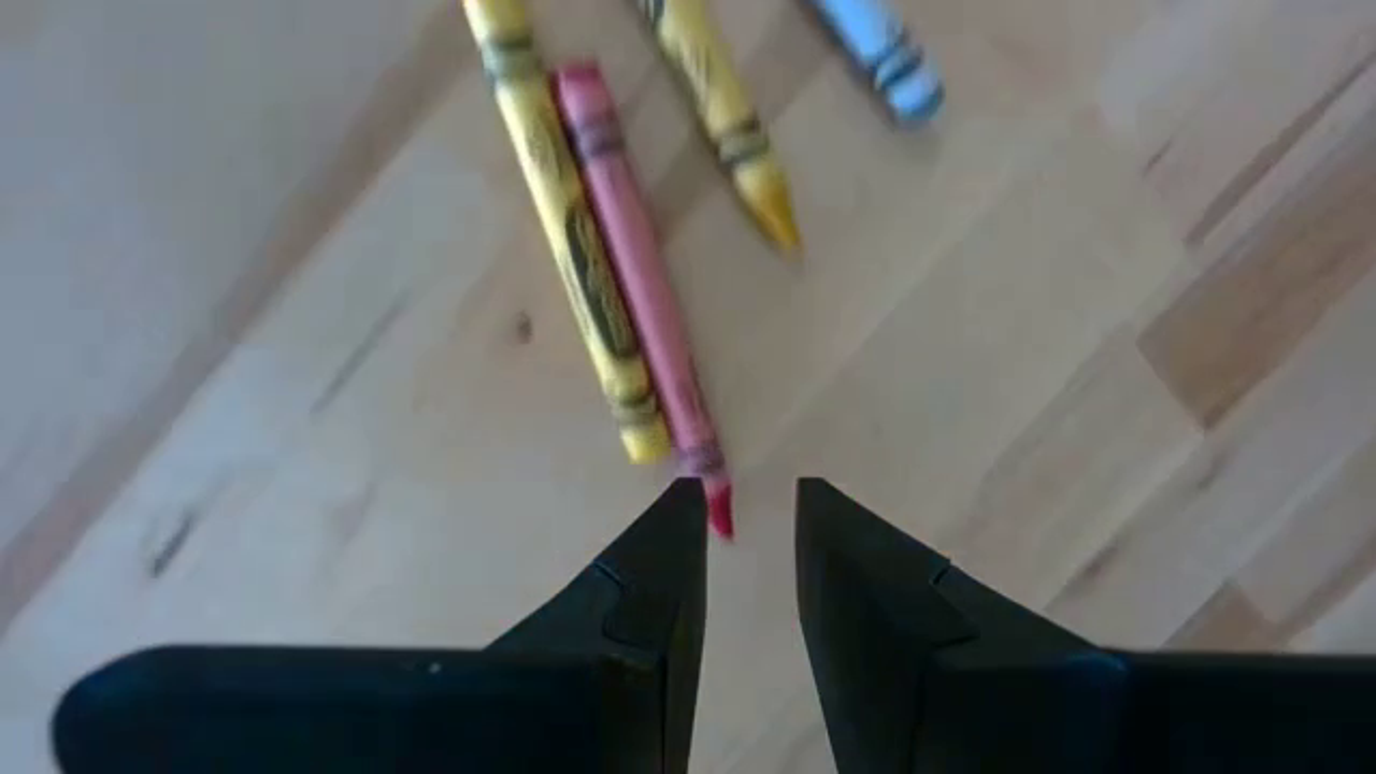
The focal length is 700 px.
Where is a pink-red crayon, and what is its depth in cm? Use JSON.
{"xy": [581, 87], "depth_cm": 10.9}
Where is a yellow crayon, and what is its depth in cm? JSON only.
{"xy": [551, 175], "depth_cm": 11.2}
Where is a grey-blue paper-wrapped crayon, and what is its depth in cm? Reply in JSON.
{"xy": [891, 76], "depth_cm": 12.0}
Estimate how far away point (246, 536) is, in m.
0.126
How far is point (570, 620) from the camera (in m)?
0.062
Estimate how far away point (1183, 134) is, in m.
0.144
